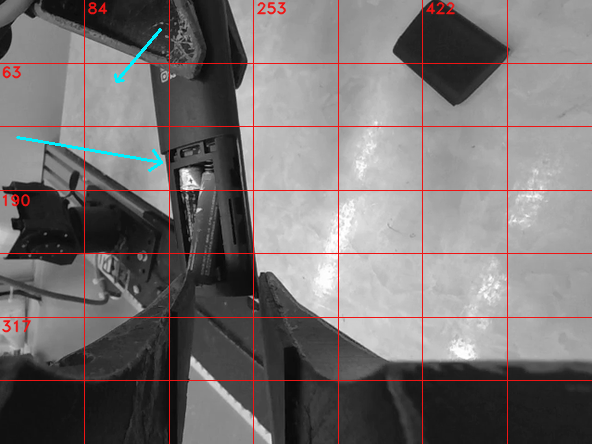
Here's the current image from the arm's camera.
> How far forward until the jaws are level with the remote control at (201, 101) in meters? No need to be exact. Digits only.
0.05
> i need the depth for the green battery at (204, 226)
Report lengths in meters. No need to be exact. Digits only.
0.15
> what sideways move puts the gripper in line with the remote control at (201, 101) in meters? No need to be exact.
0.01 left
